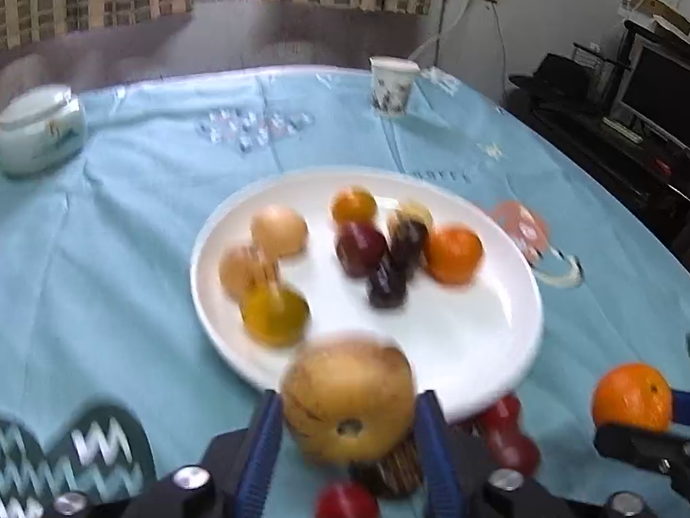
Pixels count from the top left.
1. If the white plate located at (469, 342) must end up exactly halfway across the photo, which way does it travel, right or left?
left
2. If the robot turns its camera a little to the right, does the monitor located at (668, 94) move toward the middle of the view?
yes
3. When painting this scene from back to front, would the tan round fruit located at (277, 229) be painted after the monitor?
yes
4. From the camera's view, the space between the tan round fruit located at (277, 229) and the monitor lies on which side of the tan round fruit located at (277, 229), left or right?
right
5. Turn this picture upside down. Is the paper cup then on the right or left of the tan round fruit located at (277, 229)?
left
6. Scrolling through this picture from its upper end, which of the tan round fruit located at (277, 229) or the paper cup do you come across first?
the paper cup
